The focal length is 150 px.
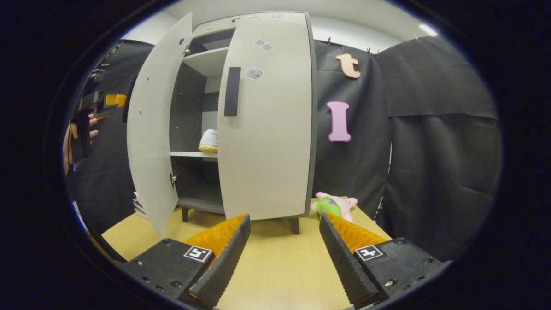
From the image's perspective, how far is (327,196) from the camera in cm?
65.7

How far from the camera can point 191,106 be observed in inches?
22.04

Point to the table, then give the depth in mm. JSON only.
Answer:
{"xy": [280, 271], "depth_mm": 286}

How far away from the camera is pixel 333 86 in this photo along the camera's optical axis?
90.3cm

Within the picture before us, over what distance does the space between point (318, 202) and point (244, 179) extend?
43.9 centimetres

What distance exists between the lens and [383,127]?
881 mm

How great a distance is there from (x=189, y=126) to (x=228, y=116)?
347mm

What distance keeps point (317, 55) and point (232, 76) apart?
100.2cm

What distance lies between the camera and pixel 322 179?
976 millimetres

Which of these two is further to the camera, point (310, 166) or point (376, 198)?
point (376, 198)

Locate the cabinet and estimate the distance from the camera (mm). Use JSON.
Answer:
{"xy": [243, 119], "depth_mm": 357}

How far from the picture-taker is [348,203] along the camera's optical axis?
2.132ft

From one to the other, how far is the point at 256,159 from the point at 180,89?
466 mm

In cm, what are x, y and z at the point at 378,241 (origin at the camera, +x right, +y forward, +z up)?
(7.6, 7.0, -7.2)

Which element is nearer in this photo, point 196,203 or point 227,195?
point 227,195

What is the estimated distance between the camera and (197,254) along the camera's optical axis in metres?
0.061

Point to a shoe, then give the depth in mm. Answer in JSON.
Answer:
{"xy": [208, 141], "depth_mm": 406}

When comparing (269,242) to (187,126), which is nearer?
(269,242)

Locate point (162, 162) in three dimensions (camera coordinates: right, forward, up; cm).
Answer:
(-37.8, 38.6, -2.4)

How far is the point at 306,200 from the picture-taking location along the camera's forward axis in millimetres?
448
